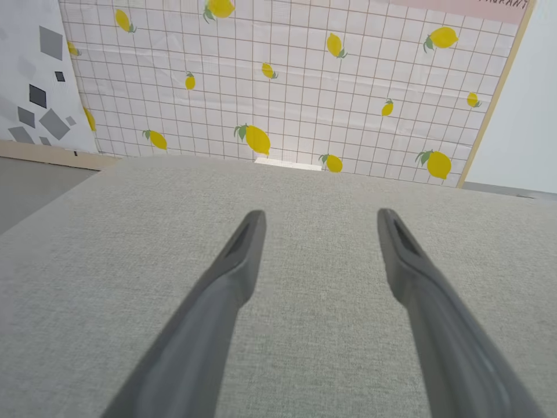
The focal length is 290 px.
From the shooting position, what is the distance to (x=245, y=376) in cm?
17.7

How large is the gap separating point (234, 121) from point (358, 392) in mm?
865

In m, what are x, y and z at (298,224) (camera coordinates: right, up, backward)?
(0.021, -0.016, -0.301)

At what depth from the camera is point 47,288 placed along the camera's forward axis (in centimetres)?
23.9

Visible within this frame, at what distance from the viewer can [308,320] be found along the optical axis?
0.675 feet

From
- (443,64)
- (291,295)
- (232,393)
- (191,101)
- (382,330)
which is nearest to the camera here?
(232,393)

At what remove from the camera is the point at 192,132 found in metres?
0.963

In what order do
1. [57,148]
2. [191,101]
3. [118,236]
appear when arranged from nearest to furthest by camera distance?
[118,236] → [191,101] → [57,148]

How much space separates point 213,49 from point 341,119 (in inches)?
16.43

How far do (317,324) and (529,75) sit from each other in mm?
1151

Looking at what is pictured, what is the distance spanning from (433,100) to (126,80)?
93.1 centimetres

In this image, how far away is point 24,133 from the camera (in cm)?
109.3

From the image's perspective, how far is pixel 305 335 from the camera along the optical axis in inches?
7.76

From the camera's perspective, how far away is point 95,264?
0.259 metres

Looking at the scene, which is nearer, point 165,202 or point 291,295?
point 291,295

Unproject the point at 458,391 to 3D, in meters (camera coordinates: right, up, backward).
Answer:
(0.042, -0.043, -0.063)

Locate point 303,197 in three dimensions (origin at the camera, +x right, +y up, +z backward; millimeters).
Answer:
(31, 15, -349)

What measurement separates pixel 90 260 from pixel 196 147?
0.781 meters

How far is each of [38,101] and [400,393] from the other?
131.2 cm

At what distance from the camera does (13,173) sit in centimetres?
111.4

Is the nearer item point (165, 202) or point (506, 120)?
point (165, 202)

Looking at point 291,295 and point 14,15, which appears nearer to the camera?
point 291,295

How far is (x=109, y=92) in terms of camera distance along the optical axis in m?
0.937
